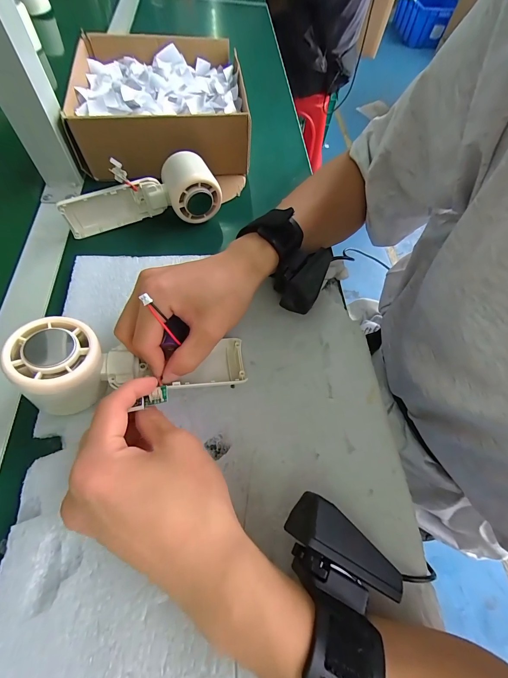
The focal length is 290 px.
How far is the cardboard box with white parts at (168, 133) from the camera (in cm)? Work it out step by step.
Edges: (63, 117), (250, 117)
Physical span ≈ 25.1 cm
Apparent span = 250 - 63 = 187 px
Depth = focal length × physical span / apparent span = 290 × 25.1 / 187 = 38.9 cm
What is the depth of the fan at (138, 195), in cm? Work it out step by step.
Edges: (56, 205), (219, 184)
Physical span ≈ 17.9 cm
Apparent span = √((219 - 56)² + (205 - 184)²) = 164 px
Depth = focal length × physical span / apparent span = 290 × 17.9 / 164 = 31.7 cm
